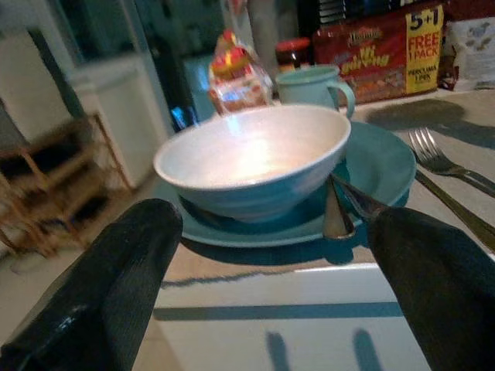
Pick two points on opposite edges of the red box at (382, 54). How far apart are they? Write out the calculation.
Actual size ≈ 12.1 cm
Edges: (375, 16), (391, 97)
Size in the image = √((391 - 375)² + (97 - 16)²) = 83 px
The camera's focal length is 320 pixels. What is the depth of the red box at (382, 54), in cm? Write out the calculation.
Depth = focal length · actual size / size in the image = 320 · 12.1 / 83 = 46.7 cm
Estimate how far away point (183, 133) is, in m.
0.300
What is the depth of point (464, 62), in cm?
44.6
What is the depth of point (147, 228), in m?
0.078
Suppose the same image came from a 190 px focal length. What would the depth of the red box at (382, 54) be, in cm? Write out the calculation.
Depth = focal length · actual size / size in the image = 190 · 12.1 / 83 = 27.7 cm
